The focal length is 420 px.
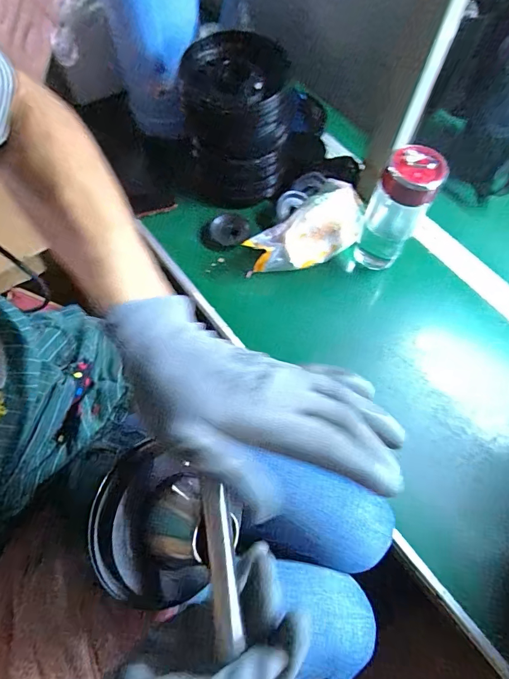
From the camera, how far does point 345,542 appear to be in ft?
1.251

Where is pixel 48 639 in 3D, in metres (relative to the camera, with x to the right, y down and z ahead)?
(-0.162, 0.237, 0.329)

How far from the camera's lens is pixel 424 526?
0.488m

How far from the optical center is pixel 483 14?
65.6 cm

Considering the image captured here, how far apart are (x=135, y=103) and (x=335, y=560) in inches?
27.65

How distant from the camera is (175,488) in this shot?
312mm

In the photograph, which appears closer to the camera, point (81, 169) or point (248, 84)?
point (81, 169)

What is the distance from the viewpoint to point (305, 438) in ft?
0.768

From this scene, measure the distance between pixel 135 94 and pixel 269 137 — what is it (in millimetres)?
251

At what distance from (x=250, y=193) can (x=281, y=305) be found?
183 mm

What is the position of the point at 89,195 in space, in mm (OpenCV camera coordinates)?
(-113, -98, 284)

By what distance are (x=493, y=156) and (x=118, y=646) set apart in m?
0.838

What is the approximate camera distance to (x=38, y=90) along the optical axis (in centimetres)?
30.4

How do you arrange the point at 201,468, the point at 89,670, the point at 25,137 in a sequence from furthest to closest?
the point at 89,670 → the point at 25,137 → the point at 201,468

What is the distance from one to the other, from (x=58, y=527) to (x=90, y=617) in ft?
0.255

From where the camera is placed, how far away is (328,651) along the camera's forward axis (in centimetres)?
34.5

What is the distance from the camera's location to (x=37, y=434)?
383mm

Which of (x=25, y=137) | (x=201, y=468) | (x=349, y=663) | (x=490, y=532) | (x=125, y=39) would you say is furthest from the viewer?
(x=125, y=39)

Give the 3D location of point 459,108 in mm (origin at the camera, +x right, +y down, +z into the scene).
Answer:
(387, -435, 784)

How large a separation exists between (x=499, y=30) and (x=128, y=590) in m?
0.918

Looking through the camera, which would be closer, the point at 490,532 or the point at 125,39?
the point at 490,532

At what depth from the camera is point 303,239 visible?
0.592m

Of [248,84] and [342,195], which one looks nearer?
[248,84]
